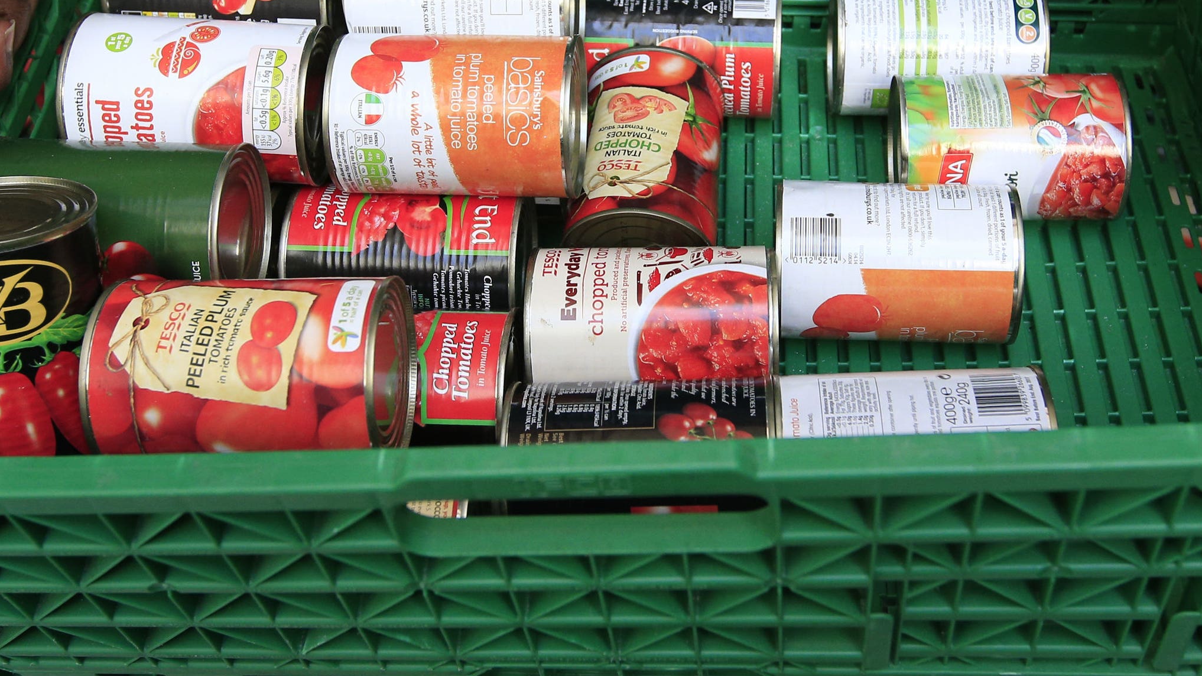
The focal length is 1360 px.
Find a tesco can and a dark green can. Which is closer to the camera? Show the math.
Tesco can: pixel (246, 369), depth: about 42.0 cm
Dark green can: pixel (155, 204), depth: about 49.2 cm
Comparison: 42.0 < 49.2
Closer to the camera: tesco can
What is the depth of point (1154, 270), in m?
0.56
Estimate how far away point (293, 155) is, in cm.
53.7
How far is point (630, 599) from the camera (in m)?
0.39
